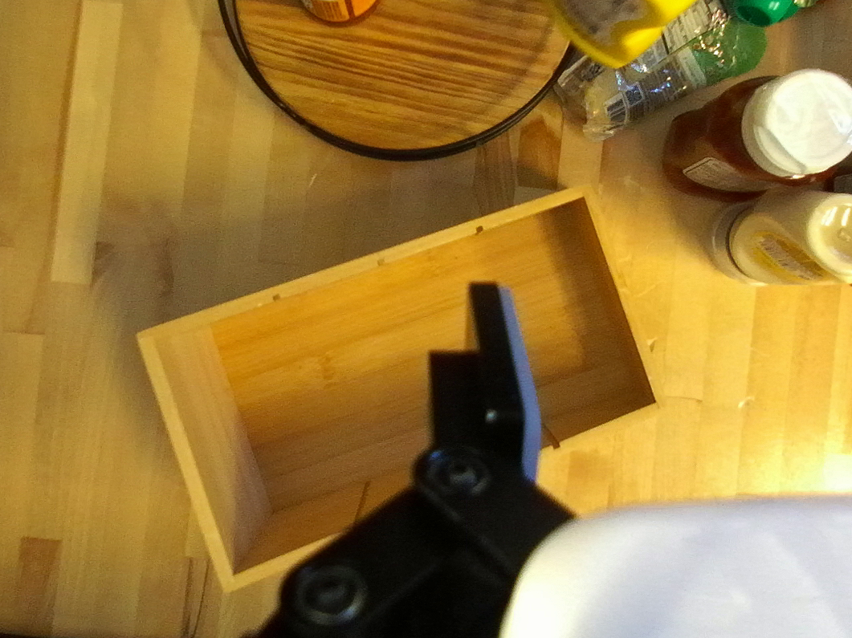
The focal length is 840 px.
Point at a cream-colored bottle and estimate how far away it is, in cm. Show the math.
Position in the image: (801, 238)
Opposite edges: (799, 188), (799, 284)
Size in pixels = 284 - 188 = 96 px
True size ≈ 5.5 cm
Distance = focal length × true size / size in pixels = 840 × 5.5 / 96 = 48.1 cm
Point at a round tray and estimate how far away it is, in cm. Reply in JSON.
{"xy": [409, 84], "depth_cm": 55.1}
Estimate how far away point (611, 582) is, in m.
0.074
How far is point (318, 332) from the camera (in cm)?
56.2
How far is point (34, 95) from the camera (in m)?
0.581
